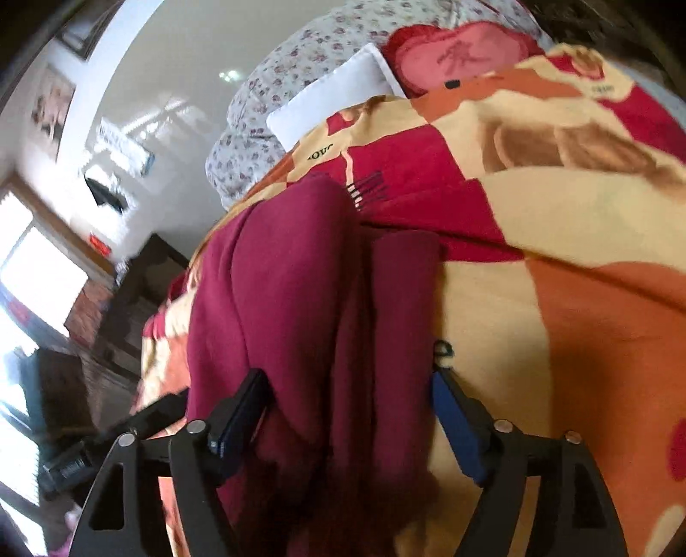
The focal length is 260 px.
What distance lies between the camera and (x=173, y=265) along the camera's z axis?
5.703 feet

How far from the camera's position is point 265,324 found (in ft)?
0.378

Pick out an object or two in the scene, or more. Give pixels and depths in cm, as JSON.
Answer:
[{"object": "garment", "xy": [290, 300], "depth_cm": 11.4}]

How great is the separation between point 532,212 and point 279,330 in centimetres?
15.2

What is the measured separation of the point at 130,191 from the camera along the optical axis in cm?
121.0

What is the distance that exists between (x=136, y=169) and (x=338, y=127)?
1.544 meters

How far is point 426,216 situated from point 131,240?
2.283 m

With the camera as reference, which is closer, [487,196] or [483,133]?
[487,196]

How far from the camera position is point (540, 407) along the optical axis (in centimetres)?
9.1

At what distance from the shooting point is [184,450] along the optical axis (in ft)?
0.197

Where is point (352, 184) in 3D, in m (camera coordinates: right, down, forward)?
(0.010, -0.152, 0.311)

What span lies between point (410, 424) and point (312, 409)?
4.3cm

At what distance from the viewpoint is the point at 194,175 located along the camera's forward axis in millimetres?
1181

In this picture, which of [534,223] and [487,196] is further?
[487,196]

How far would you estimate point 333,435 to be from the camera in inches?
4.04

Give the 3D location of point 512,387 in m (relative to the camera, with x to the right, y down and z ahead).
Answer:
(0.079, 0.039, 0.102)

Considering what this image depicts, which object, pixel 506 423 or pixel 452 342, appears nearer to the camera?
pixel 506 423

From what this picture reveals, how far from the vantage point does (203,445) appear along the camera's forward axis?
2.65 inches
